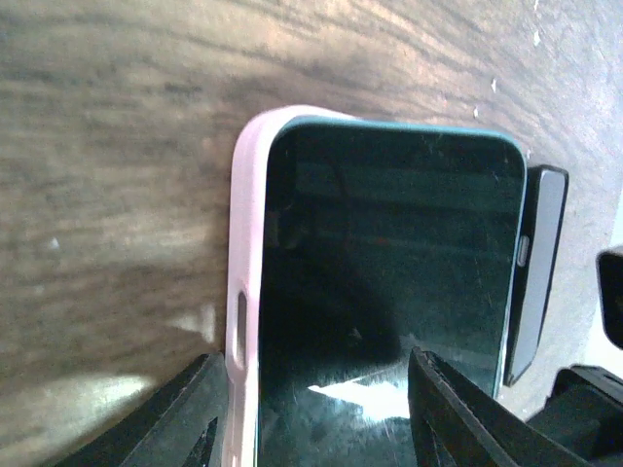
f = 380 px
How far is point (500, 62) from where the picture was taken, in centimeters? Looks like 19.0 centimeters.
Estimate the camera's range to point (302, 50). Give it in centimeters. The camera is 10.0 centimeters from point (302, 50).
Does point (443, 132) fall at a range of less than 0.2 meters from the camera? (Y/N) Y.
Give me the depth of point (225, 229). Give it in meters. Close to 0.093 meters.
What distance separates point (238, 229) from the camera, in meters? It's 0.090 meters away.
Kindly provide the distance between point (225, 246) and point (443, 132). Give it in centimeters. 6.9 centimeters
